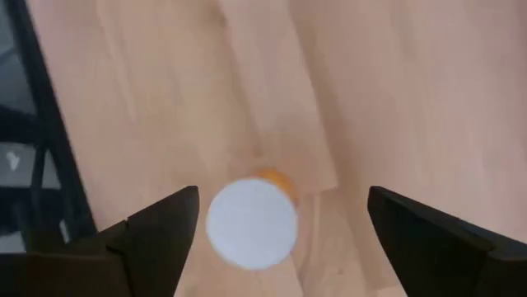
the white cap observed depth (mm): 127
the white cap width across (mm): 44
